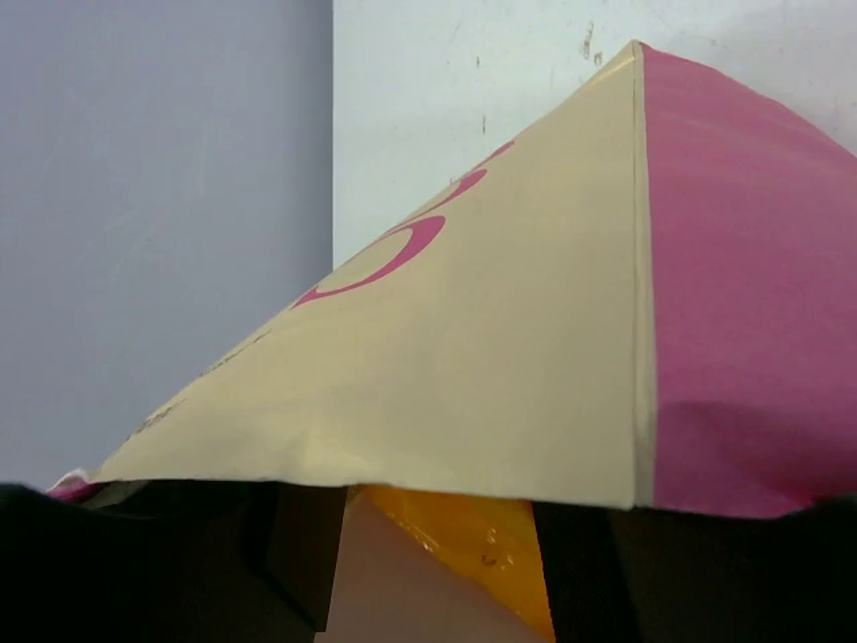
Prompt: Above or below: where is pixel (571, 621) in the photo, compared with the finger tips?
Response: Below

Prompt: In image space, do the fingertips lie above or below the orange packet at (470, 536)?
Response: Above

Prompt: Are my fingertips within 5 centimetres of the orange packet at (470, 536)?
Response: No

